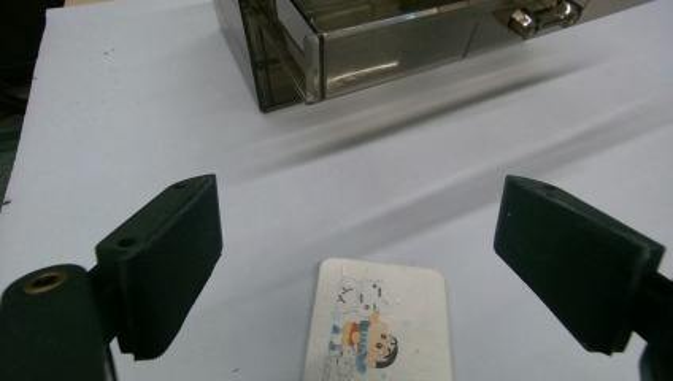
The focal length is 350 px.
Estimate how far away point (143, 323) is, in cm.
6.7
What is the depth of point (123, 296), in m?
0.07
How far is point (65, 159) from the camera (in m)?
0.21
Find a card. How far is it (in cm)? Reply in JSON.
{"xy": [378, 329], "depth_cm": 15.0}
